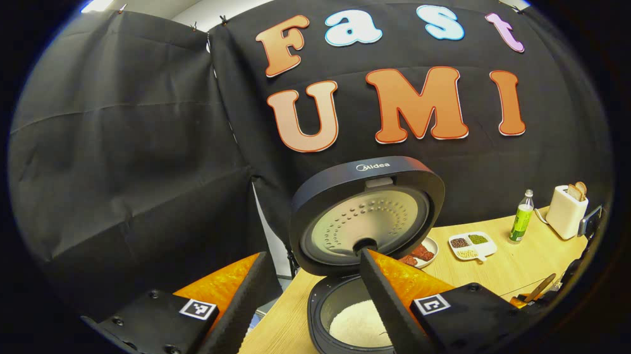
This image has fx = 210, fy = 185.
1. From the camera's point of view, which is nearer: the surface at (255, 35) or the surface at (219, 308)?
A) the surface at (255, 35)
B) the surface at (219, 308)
B)
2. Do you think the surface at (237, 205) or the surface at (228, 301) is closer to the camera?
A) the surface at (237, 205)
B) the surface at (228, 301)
B)
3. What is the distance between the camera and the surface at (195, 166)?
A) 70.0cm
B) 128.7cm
A)
